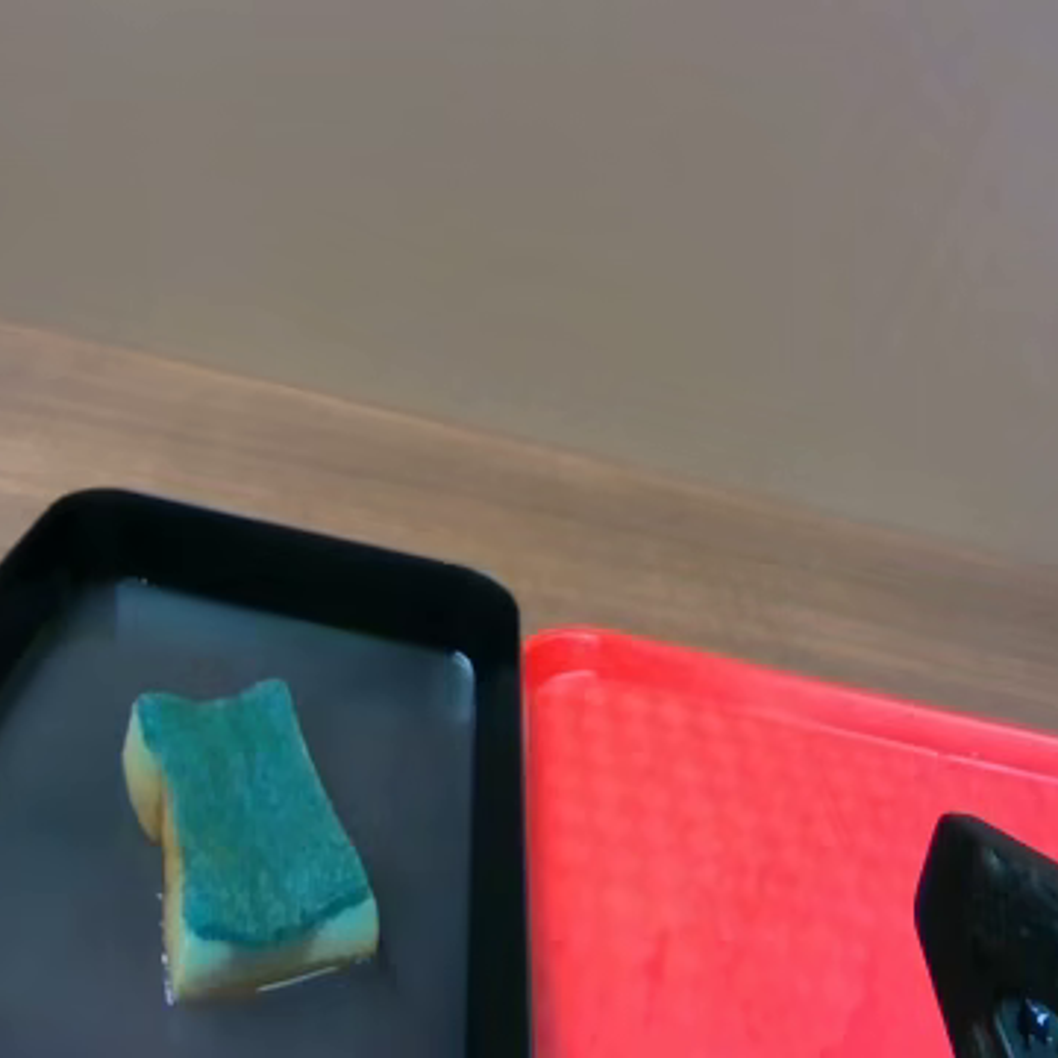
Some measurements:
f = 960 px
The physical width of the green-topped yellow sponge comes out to 4.9 cm.
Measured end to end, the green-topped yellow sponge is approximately 9.2 cm.
